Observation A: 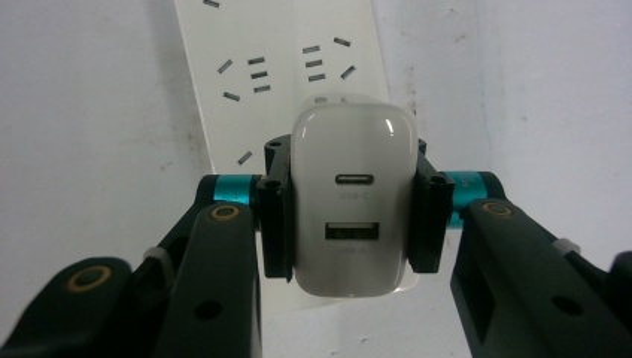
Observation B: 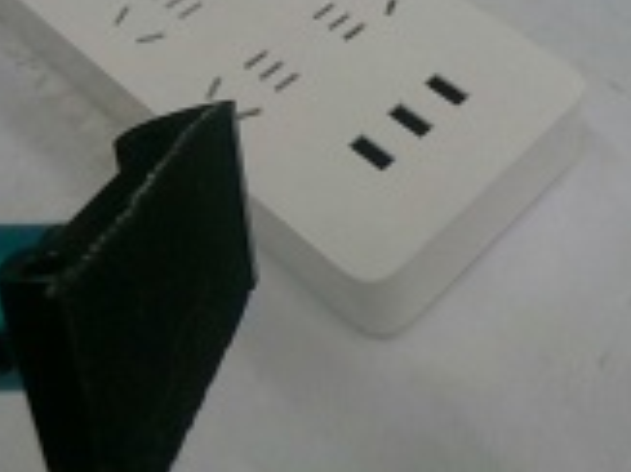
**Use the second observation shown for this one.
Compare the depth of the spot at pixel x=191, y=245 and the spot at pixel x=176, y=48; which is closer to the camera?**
The spot at pixel x=191, y=245

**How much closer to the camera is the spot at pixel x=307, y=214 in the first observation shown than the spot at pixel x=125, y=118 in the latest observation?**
16.5 centimetres

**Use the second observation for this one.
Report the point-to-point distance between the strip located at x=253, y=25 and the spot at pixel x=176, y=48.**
Roughly 2.2 centimetres

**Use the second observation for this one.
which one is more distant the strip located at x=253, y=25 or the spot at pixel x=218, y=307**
The strip located at x=253, y=25

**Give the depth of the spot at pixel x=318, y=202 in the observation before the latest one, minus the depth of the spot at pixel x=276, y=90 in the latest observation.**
-13.6 centimetres

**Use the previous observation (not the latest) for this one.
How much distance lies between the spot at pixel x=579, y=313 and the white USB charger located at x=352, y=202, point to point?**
Roughly 5.4 centimetres

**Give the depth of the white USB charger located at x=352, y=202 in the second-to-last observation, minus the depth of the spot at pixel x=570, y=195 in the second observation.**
-13.9 centimetres

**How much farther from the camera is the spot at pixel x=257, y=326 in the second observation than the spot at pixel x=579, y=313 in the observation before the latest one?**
17.5 centimetres

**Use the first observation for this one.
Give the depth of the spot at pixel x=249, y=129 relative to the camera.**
Roughly 14.6 centimetres

